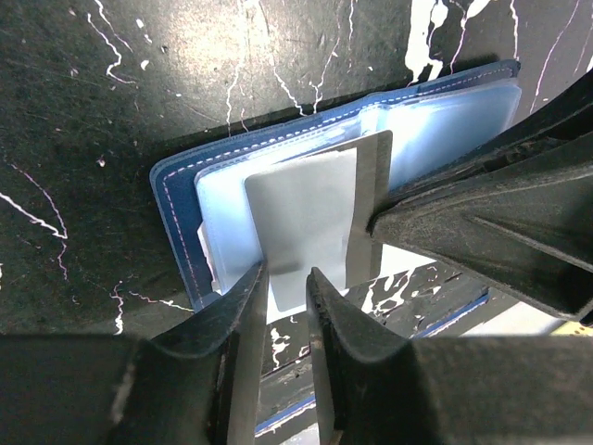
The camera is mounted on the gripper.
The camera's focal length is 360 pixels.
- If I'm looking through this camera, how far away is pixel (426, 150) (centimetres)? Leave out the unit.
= 14.7
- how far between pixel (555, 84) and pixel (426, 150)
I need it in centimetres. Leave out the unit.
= 10.2
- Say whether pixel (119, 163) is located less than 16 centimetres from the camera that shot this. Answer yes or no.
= yes
